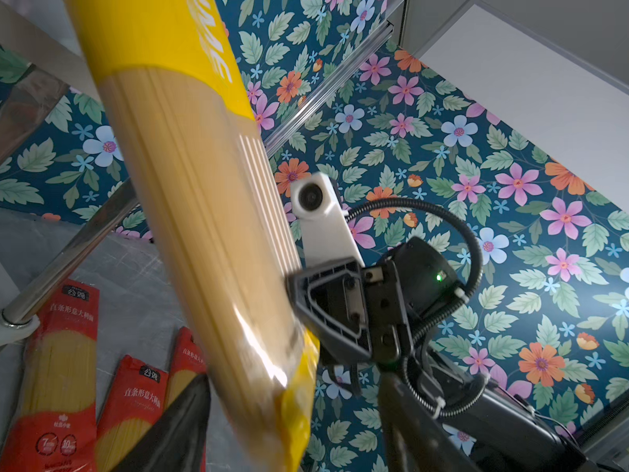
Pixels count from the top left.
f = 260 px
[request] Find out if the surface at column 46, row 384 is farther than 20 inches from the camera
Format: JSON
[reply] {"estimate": false}
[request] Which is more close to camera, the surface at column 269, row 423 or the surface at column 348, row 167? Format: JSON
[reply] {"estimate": "surface at column 269, row 423"}
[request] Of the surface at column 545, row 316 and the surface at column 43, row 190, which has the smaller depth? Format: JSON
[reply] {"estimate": "surface at column 43, row 190"}
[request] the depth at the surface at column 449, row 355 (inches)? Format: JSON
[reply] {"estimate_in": 26.2}
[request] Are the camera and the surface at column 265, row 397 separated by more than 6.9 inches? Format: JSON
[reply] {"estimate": false}
